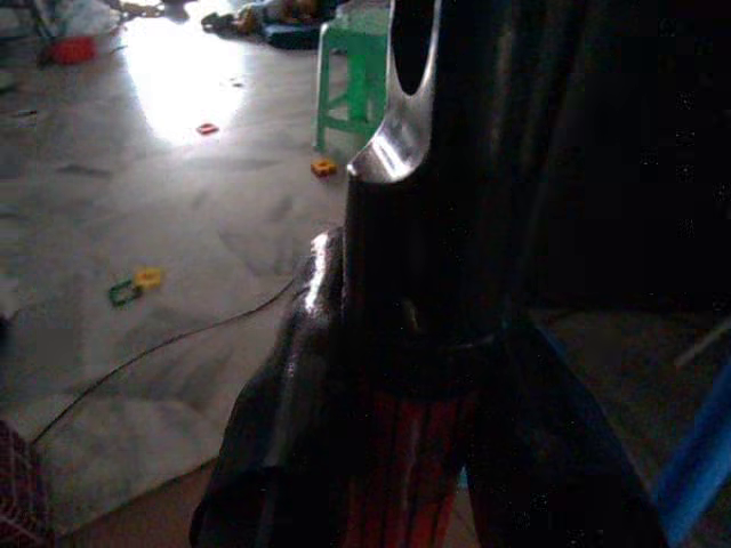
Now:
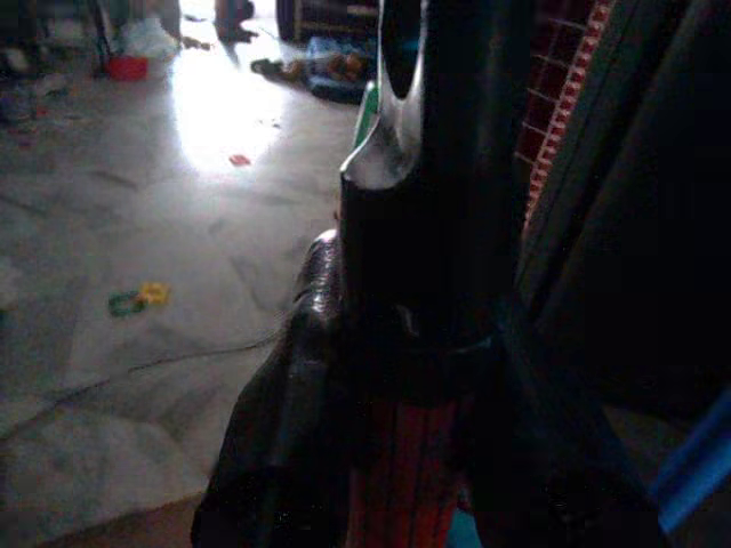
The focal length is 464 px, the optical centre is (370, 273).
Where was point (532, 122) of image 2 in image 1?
hidden
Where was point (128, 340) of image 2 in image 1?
[134, 327]
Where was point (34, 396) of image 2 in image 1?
[59, 393]
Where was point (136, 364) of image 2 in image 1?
[147, 348]
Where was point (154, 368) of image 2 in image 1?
[164, 348]
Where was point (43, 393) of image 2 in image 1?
[66, 389]
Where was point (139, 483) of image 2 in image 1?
[172, 453]
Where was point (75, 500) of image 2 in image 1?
[118, 477]
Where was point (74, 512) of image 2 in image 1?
[120, 487]
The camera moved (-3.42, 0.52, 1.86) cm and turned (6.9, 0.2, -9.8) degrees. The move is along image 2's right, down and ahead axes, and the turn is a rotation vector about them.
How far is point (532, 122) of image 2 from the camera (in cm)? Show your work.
Match in image 1: hidden, so can't triangulate
Estimated depth: about 77.2 cm
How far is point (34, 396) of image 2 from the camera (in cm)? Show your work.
Match in image 1: (59, 393)
Lens distortion: small
With the camera's turn undone = (59, 393) rotated by (-6.9, -0.2, 9.8) degrees = (25, 397)
Shift in x = 25 - 34 = -9 px, too small to triangulate
Estimated depth: about 90.5 cm
